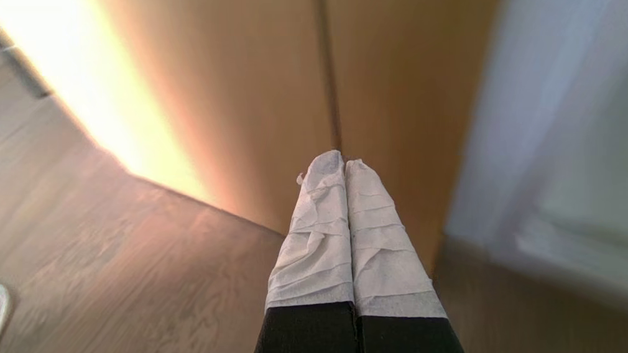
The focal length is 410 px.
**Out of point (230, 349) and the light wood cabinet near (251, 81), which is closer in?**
the light wood cabinet near (251, 81)

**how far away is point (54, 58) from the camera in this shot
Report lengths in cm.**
73.4 cm

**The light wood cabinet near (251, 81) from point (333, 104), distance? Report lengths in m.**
0.113 m

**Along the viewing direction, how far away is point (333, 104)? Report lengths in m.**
0.468 m

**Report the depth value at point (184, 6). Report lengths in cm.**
45.1 cm

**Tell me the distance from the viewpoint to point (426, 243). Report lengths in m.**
0.634 m

